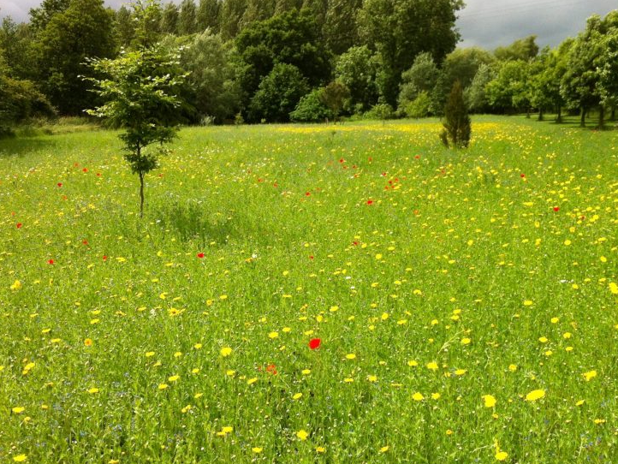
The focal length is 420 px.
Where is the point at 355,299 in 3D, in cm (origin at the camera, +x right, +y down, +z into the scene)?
(56, 82, 510)

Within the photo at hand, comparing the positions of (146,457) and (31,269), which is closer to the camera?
(146,457)

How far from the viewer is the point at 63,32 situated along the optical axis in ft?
140

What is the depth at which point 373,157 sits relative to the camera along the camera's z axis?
14.9 meters

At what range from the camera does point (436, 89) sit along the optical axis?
5372cm

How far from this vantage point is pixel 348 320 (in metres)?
4.50

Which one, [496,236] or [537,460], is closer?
[537,460]

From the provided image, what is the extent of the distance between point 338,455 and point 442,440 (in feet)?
2.51

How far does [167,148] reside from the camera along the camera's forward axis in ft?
61.2

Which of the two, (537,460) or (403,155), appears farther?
(403,155)

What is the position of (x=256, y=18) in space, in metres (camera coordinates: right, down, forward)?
(-9.78, -39.49, 78.09)

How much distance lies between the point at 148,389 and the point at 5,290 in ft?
11.3

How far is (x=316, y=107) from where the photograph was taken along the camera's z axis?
53996 mm

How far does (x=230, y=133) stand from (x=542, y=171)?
60.3 ft

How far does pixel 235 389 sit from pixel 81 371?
1422mm

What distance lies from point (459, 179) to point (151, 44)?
8231mm

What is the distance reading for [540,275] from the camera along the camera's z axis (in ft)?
18.0

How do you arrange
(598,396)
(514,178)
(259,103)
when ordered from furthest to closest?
(259,103) → (514,178) → (598,396)

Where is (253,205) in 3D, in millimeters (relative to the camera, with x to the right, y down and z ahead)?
(-1312, -615, 9922)

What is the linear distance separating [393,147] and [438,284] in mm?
11923

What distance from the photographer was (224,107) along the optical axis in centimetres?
5163

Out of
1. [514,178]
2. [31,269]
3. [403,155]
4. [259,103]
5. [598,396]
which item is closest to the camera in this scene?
[598,396]

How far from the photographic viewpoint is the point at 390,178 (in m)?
11.9
